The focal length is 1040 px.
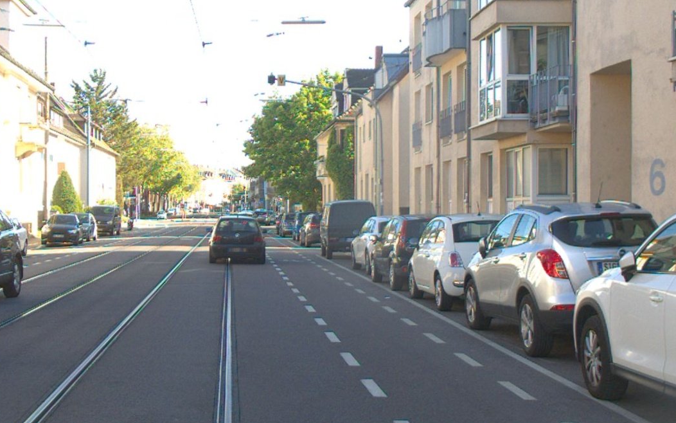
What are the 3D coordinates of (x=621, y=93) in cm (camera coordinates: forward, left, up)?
(2126, -562, 225)

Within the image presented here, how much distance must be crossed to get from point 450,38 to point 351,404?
924 inches

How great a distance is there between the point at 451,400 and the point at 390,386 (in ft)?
2.74

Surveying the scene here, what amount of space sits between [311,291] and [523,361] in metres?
9.33

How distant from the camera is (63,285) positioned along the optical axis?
68.9 feet

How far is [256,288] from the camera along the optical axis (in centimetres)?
2073

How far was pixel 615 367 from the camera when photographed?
915cm

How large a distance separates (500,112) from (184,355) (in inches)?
620

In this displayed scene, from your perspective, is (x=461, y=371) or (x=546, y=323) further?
(x=546, y=323)

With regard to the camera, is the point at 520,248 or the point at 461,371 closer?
the point at 461,371

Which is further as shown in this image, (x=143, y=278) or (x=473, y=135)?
(x=473, y=135)

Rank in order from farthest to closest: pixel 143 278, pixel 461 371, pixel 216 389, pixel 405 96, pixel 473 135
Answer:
pixel 405 96 > pixel 473 135 > pixel 143 278 > pixel 461 371 > pixel 216 389

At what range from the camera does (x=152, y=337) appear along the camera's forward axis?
12.5 meters

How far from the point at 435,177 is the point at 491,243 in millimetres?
21785

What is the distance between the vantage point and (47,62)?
6337cm

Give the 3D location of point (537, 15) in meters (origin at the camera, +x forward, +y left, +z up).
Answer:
(24.95, -4.69, 4.42)

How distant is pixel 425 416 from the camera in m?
8.02

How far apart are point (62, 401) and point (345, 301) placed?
9969 millimetres

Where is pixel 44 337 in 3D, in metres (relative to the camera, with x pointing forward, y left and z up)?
(12.41, 3.58, -1.46)

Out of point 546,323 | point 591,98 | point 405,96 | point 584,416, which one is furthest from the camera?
point 405,96

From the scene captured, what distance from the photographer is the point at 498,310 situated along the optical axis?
13661mm

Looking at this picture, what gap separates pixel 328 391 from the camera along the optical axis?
8.99 m

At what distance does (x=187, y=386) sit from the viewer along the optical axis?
30.0 feet
